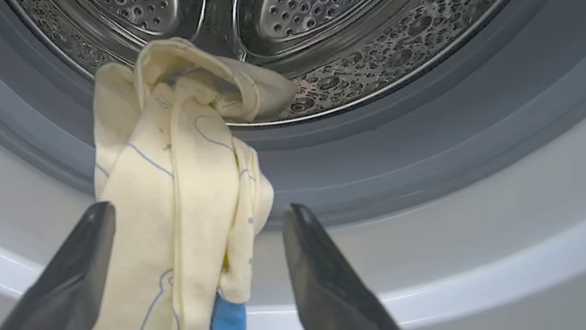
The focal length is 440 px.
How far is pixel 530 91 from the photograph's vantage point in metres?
0.215

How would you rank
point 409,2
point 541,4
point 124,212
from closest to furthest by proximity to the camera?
point 124,212, point 541,4, point 409,2

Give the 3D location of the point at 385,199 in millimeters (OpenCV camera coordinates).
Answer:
(44, 17, 229)

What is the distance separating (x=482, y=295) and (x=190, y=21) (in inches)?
15.91

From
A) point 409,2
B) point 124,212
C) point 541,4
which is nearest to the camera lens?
point 124,212

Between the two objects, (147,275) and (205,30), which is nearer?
(147,275)

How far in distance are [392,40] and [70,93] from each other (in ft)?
1.207

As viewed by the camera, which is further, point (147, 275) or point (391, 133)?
point (391, 133)

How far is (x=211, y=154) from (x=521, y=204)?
16.2 cm

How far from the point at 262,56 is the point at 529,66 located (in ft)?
1.193

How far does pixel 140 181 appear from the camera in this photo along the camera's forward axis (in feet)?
0.590

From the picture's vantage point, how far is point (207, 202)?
0.190 m

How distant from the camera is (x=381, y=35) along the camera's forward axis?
507mm

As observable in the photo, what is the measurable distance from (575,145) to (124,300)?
0.219 metres

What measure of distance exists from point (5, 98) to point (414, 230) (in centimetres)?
21.4

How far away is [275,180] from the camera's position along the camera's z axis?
0.226 m

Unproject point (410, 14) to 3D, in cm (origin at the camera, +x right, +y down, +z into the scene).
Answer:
(12.3, -16.1, 49.7)

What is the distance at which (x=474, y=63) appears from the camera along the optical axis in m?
0.255

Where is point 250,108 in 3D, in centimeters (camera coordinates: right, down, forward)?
(-2.5, -3.3, 26.2)

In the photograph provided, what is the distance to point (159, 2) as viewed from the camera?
0.485 metres

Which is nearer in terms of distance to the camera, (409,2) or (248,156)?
(248,156)

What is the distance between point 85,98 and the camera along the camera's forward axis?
21.7 centimetres

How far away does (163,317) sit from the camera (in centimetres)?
19.3
